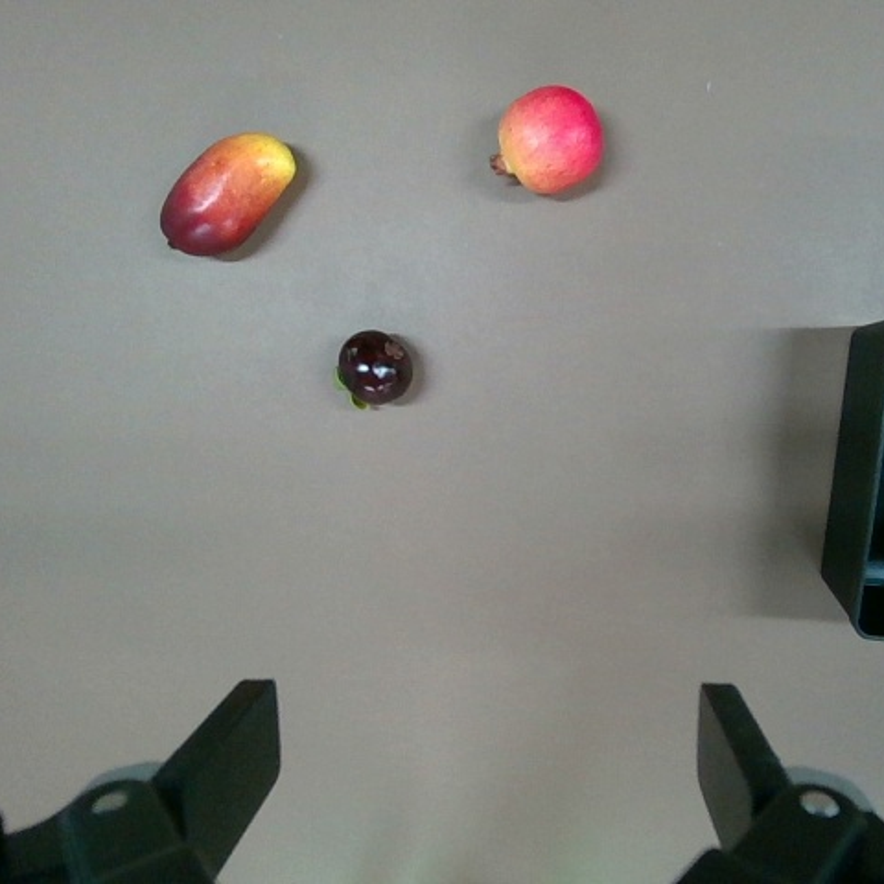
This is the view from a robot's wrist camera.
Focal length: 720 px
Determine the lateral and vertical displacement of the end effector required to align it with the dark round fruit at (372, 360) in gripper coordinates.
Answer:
11.7 cm to the left; 9.8 cm up
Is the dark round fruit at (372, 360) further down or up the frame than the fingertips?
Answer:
up
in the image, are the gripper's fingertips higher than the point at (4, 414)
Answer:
no
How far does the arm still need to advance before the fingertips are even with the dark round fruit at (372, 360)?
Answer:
approximately 41.3 cm
